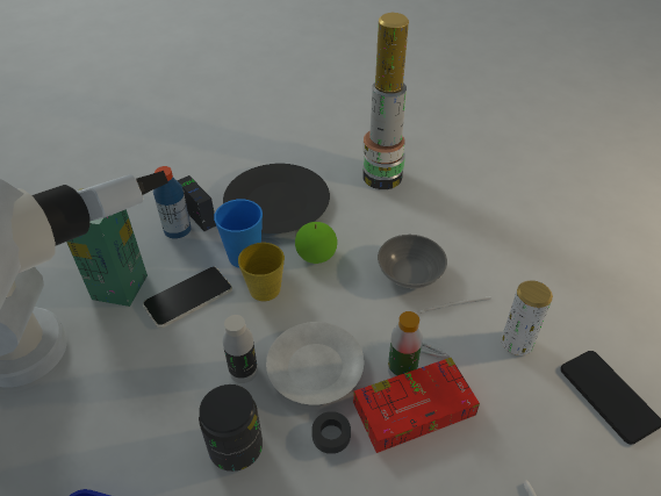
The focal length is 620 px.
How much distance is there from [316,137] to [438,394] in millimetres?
725

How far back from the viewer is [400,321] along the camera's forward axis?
89.7 centimetres

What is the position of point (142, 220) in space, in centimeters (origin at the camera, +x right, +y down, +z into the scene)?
(-37.7, -5.6, 124.1)

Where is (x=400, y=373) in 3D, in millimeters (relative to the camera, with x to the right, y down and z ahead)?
(109, 195, 961)

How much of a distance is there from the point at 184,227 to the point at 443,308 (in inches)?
20.24

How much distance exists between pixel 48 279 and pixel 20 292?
22.2cm

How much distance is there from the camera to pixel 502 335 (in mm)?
1024

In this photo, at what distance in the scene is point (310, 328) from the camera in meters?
1.033

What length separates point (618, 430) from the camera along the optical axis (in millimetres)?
909

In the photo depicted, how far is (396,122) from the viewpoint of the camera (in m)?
1.193

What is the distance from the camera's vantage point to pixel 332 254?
113.7 centimetres

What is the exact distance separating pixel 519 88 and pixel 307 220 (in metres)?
0.737

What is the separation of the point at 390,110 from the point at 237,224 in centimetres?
36.2

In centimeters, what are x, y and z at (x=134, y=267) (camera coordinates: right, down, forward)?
(-34.1, 3.4, 107.9)

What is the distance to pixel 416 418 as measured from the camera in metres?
0.894

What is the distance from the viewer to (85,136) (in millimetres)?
1439

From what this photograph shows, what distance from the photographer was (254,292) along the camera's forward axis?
1074 mm
